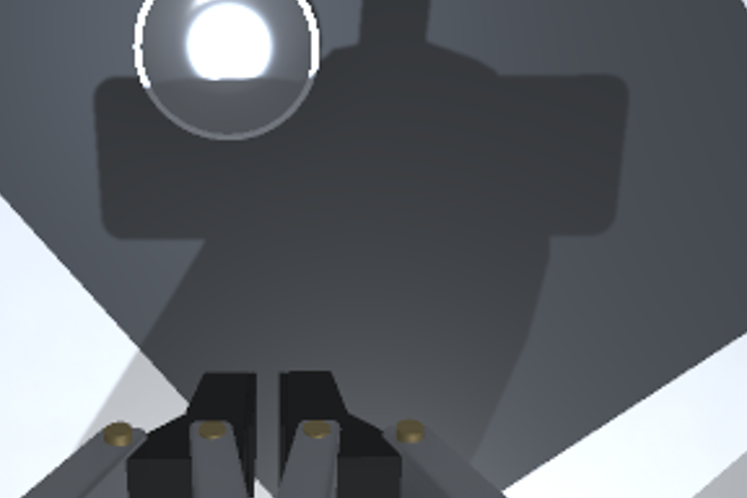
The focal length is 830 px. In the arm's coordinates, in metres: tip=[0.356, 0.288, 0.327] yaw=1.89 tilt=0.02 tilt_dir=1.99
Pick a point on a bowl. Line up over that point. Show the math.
Bowl: at (226, 47)
Going straight down, the gripper lands at: (265, 122)
Error right in the image ≈ -0.020 m
Error up in the image ≈ 0.040 m
Image right, in the arm's axes = (cos(yaw), sin(yaw)) = (cos(1.89), sin(1.89)) = (-0.314, 0.949)
Image up, in the arm's axes = (-sin(yaw), cos(yaw)) = (-0.949, -0.314)
Move = error right × image right + error up × image up = -0.020 × (-0.314, 0.949) + 0.040 × (-0.949, -0.314) = (-0.032, -0.032) m
Goal = tip + move = (0.356, 0.288) + (-0.032, -0.032) = (0.324, 0.256) m
Length of the move = √((-0.032)² + (-0.032)²) = 0.045 m
Lined up to begin with (within 0.02 m)? 0.045 ≥ 0.02, so no
